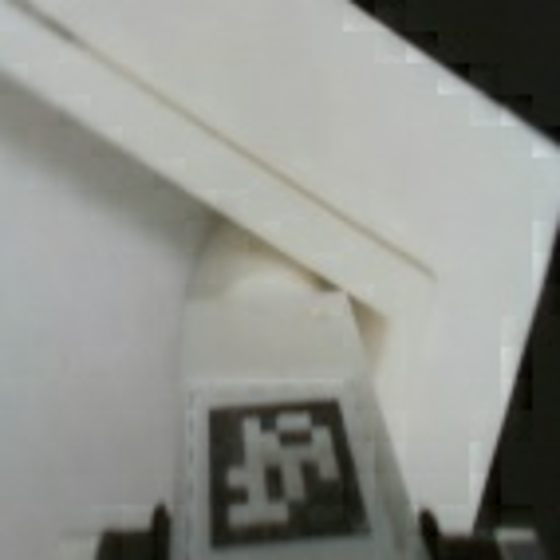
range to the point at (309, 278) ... 0.123 m
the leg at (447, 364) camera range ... 0.126 m
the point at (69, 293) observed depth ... 0.142 m
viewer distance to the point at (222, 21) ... 0.109 m
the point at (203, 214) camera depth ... 0.142 m
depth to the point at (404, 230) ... 0.120 m
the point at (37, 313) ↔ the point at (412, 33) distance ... 0.093 m
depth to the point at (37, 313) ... 0.141 m
